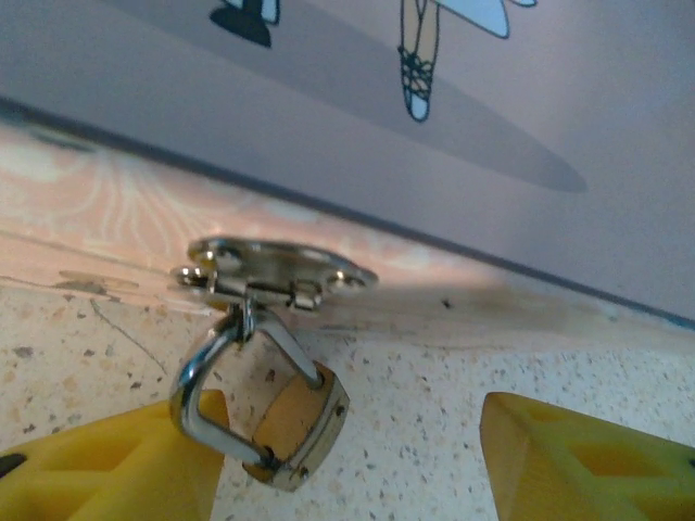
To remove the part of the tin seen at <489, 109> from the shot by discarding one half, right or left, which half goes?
right

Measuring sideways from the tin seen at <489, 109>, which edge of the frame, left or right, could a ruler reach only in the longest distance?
left

